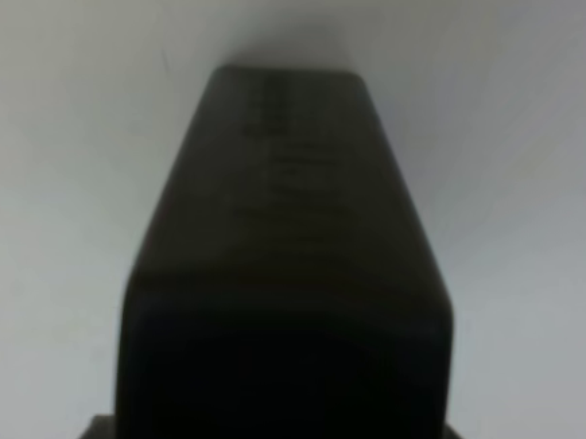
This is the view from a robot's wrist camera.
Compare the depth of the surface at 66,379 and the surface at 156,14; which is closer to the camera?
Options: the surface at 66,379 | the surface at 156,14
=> the surface at 156,14
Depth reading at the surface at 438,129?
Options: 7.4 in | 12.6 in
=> 7.4 in
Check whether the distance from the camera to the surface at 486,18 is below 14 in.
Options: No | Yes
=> Yes
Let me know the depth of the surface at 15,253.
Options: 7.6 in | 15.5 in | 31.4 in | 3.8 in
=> 7.6 in
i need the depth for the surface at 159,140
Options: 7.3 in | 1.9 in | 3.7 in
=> 7.3 in
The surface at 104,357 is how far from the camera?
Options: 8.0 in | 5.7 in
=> 8.0 in
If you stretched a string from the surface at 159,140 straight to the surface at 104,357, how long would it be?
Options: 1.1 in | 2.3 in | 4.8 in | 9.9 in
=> 2.3 in
